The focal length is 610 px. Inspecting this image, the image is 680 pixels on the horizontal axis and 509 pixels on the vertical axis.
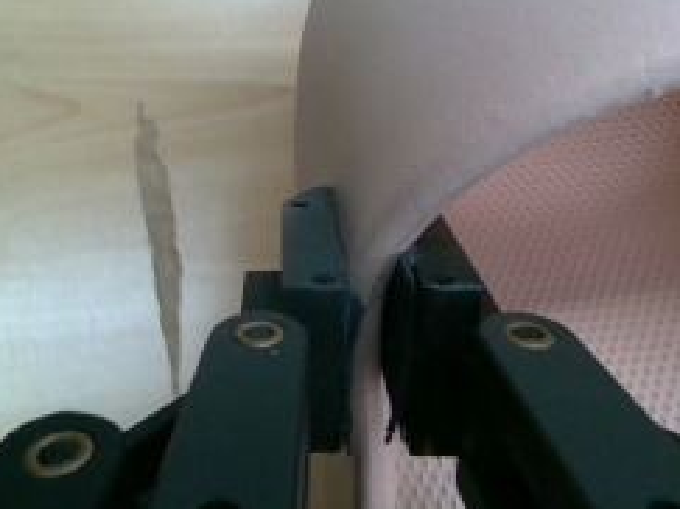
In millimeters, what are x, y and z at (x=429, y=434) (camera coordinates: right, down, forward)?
(12, 25, 87)

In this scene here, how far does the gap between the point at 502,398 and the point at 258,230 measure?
132 mm

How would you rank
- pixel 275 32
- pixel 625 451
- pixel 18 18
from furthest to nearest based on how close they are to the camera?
1. pixel 275 32
2. pixel 18 18
3. pixel 625 451

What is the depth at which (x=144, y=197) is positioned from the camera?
18.3 centimetres

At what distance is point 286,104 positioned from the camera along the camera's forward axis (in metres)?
0.209

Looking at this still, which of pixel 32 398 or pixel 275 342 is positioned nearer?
pixel 275 342

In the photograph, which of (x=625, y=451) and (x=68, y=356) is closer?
(x=625, y=451)

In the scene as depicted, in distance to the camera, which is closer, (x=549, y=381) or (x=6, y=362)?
(x=549, y=381)

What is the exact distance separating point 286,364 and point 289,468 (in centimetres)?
1.6

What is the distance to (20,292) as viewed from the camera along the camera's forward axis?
163 millimetres

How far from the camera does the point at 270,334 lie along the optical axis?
0.075 m

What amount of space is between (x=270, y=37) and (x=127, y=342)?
119mm

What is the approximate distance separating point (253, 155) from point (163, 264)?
0.048 meters

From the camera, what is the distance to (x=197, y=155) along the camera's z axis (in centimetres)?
19.3

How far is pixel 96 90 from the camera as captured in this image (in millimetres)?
188

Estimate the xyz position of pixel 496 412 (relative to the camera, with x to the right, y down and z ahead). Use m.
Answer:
(0.017, 0.018, 0.070)

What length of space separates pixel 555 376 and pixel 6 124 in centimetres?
17.3

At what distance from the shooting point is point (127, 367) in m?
0.166

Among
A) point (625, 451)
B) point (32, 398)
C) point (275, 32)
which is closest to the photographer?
point (625, 451)

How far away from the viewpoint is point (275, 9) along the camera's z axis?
0.221 m

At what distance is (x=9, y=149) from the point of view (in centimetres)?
17.4

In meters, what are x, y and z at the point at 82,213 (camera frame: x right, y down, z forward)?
(-0.077, -0.012, 0.175)
